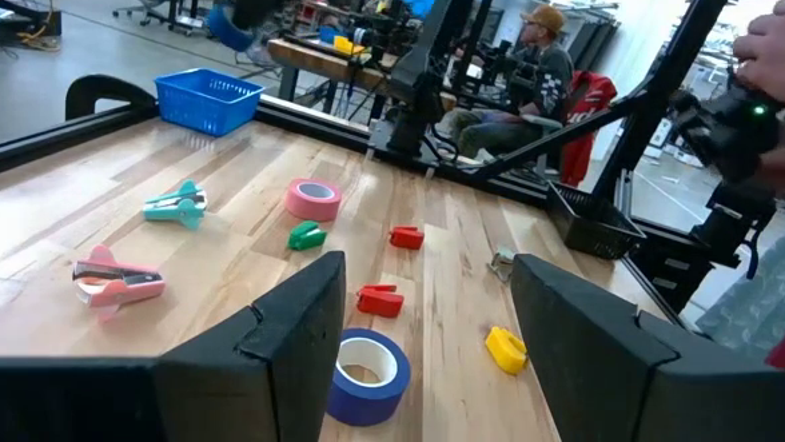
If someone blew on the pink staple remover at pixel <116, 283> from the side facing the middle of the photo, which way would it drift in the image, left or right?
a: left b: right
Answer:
a
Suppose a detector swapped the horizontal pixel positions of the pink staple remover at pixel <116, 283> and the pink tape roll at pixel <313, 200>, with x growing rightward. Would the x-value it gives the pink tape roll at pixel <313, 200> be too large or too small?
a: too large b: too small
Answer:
b
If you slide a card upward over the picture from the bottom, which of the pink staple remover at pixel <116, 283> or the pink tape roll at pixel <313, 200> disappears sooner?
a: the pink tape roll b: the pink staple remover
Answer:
b
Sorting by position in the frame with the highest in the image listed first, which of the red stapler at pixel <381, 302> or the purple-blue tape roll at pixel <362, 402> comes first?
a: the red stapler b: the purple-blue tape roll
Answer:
a
